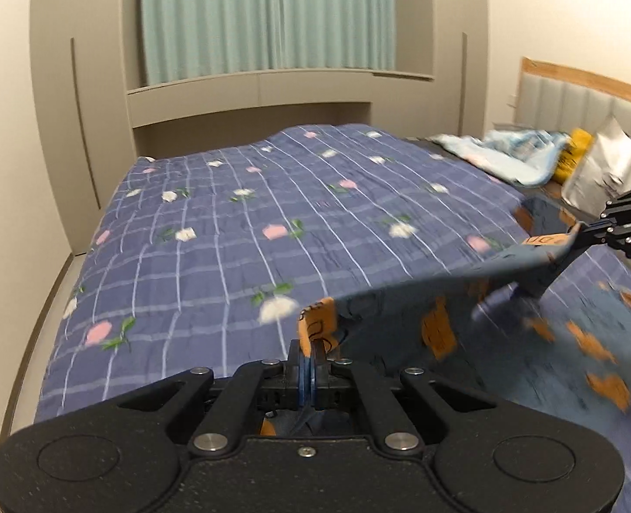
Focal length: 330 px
estimated depth of the spot at pixel (x=141, y=136):
1553 millimeters
depth at the light blue blanket located at (x=512, y=152):
1172 millimeters
d(the blue checked quilt located at (x=260, y=213), the light blue blanket located at (x=512, y=152)):
1147 millimeters
depth of the blue checked quilt located at (x=260, y=213):
670 millimeters
which nearer the spot at pixel (x=173, y=182) vs the spot at pixel (x=35, y=214):
the spot at pixel (x=173, y=182)
sensor-to-spot at pixel (x=52, y=263) distance:
1307 millimeters
